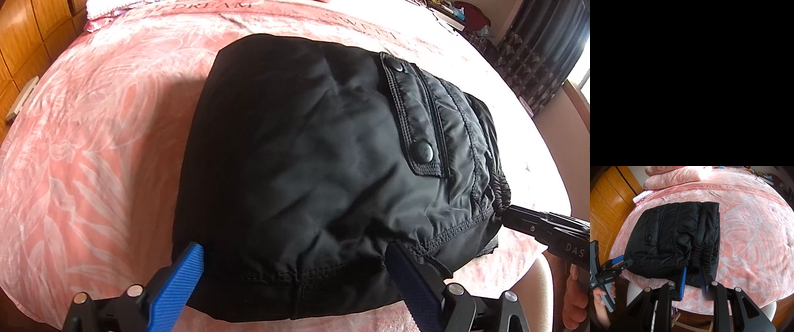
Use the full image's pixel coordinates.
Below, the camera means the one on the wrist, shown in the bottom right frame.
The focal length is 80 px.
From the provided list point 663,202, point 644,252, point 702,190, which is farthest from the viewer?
point 663,202

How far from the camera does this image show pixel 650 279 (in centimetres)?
20.3

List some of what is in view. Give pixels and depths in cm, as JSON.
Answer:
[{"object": "bed", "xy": [749, 229], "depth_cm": 18.9}]

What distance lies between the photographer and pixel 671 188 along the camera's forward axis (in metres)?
0.475

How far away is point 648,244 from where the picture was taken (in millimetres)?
166

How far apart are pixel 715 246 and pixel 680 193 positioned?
42.8cm

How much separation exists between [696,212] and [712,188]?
1.096 feet

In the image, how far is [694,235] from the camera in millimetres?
141

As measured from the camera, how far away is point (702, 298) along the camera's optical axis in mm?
148

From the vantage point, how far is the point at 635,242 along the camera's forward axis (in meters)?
0.180

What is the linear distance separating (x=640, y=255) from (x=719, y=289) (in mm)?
186

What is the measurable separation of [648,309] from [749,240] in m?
0.252

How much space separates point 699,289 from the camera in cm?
16.0

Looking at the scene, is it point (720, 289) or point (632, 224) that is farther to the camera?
point (632, 224)

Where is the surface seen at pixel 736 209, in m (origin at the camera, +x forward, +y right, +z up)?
(0.232, 0.166, 0.151)

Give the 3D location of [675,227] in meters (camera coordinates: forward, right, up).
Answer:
(0.152, -0.035, 0.045)

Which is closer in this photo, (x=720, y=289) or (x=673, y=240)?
(x=720, y=289)

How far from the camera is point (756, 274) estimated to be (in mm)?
136
